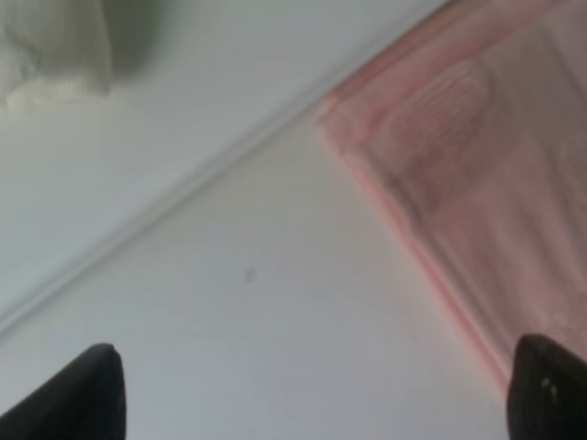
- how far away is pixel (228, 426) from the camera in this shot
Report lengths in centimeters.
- about 21.2 cm
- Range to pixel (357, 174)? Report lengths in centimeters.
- about 20.4 cm
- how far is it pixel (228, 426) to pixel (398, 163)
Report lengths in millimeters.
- about 110 mm
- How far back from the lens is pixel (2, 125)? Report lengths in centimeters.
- about 20.1 cm
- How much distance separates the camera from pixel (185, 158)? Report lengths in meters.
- about 0.205 m
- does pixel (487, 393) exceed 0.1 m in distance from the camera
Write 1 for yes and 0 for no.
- 1
